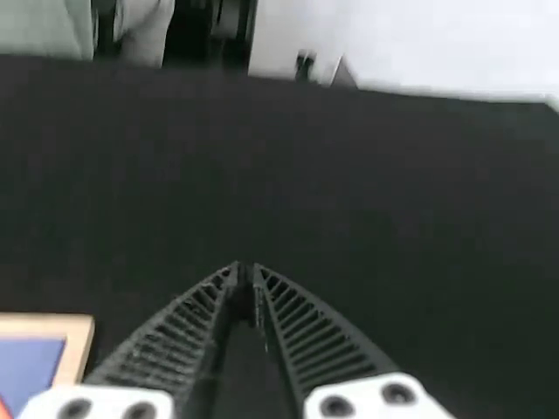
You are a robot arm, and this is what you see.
> Please report the distance between the lens and pixel (283, 174). Tell me briefly.
Its depth is about 0.344 m.
> Which is further off, pixel (259, 230) or pixel (253, 112)? Tell me briefly.
It's pixel (253, 112).
> Need depth of pixel (262, 360) from the camera. Tell me briefly.
Somewhere near 0.232 m.
> Please determine whether pixel (114, 111) is closer to the camera than pixel (500, 394). Write 1 for yes and 0 for no.
0
> Is pixel (233, 96) in excess of 0.7 m from the lens? Write 1 for yes and 0 for no.
0
